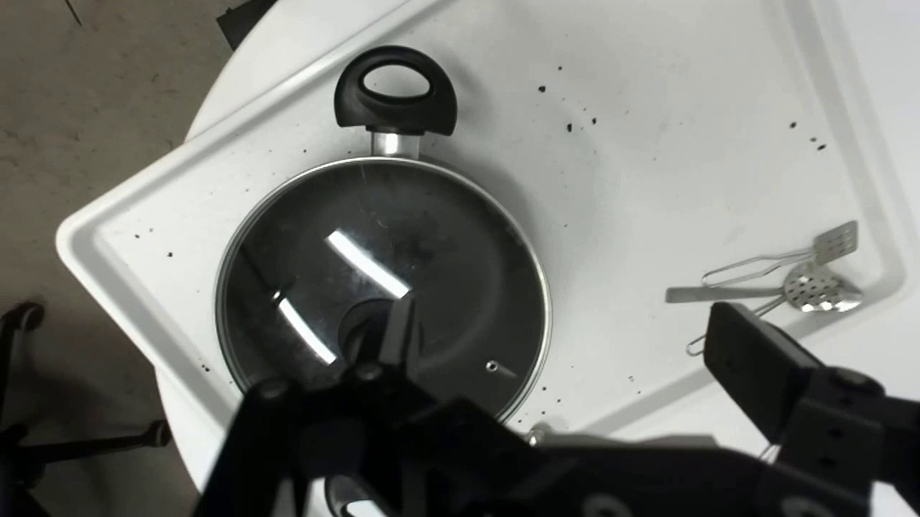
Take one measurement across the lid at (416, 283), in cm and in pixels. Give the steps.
Physical span ≈ 26.0 cm
Opposite edges: (224, 263), (547, 298)
Span in pixels = √((547 − 224)² + (298 − 263)²) = 325 px
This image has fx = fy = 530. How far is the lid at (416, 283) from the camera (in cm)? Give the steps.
Depth = focal length × physical span ÷ span in pixels = 530 × 26.0 ÷ 325 = 42.4 cm
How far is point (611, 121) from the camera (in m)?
0.473
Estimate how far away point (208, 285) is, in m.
0.515
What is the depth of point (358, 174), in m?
0.398
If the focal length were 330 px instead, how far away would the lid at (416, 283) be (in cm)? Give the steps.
Depth = focal length × physical span ÷ span in pixels = 330 × 26.0 ÷ 325 = 26.4 cm
